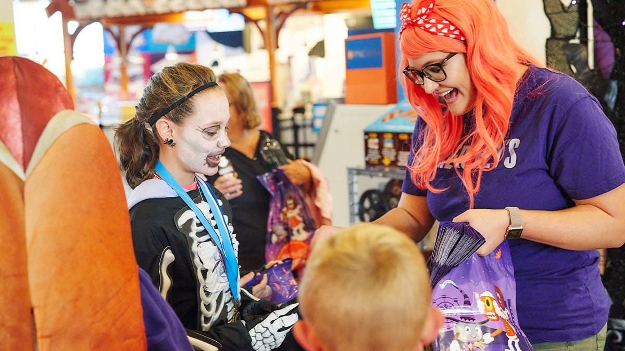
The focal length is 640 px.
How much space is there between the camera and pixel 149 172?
1775mm

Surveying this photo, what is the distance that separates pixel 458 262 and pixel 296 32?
9439 millimetres

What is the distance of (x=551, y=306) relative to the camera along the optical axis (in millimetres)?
1583

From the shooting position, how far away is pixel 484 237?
1457 millimetres

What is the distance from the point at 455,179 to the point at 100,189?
40.8 inches

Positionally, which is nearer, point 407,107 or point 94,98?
point 407,107

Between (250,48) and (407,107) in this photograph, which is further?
(250,48)

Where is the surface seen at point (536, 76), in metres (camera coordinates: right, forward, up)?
(0.58, 1.64, 0.26)

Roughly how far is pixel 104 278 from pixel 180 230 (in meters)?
0.65

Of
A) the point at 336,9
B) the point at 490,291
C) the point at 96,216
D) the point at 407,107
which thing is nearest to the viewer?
the point at 96,216

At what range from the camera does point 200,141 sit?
5.86 ft

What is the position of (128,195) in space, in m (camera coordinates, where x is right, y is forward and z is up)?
(-0.58, 2.01, -0.06)

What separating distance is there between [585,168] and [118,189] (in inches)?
42.9

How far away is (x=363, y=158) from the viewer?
12.1 ft

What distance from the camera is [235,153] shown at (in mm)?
3211

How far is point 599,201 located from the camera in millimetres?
1534

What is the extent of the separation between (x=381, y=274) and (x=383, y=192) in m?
2.38

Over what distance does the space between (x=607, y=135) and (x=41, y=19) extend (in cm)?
1252

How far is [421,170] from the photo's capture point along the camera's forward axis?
180 centimetres

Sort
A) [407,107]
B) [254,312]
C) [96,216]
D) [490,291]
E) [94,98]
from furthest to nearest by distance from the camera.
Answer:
[94,98]
[407,107]
[254,312]
[490,291]
[96,216]

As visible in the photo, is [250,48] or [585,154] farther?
[250,48]

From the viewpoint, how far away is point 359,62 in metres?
3.76

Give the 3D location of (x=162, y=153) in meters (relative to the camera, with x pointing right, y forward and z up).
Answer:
(-0.43, 1.82, 0.06)
